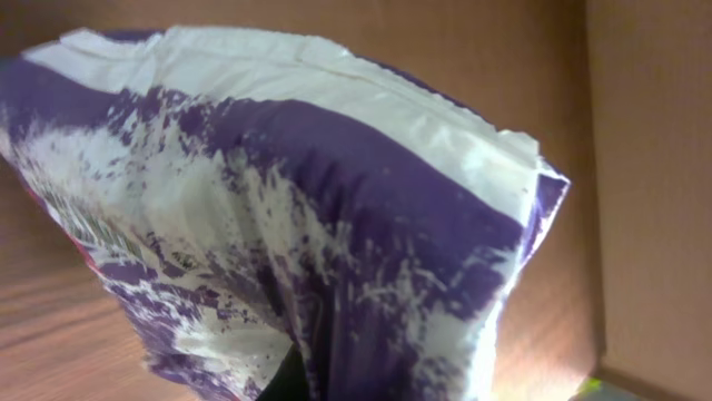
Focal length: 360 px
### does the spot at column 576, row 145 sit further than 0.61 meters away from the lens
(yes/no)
no

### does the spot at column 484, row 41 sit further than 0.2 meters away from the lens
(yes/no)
yes

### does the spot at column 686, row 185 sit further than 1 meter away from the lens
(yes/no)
no

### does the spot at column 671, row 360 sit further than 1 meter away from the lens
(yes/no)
no

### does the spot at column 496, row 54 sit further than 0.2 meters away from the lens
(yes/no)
yes

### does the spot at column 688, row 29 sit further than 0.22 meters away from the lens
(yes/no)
yes

